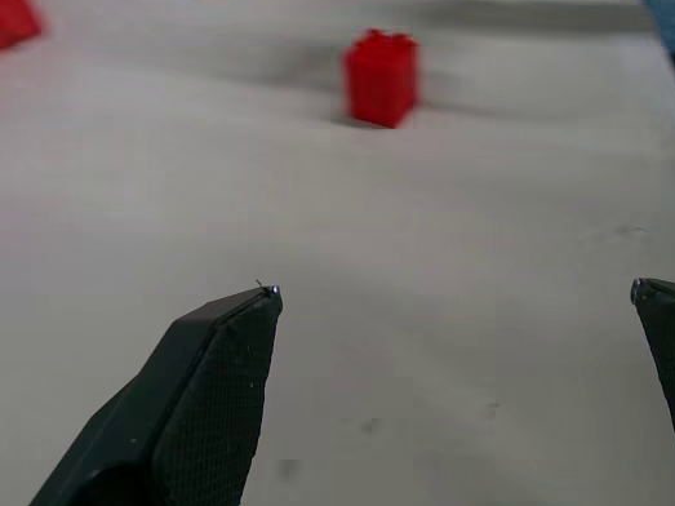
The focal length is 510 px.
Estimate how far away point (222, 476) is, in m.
0.07
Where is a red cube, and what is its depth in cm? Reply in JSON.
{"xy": [382, 79], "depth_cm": 26.6}
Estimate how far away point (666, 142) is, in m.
0.28
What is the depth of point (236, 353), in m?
0.08
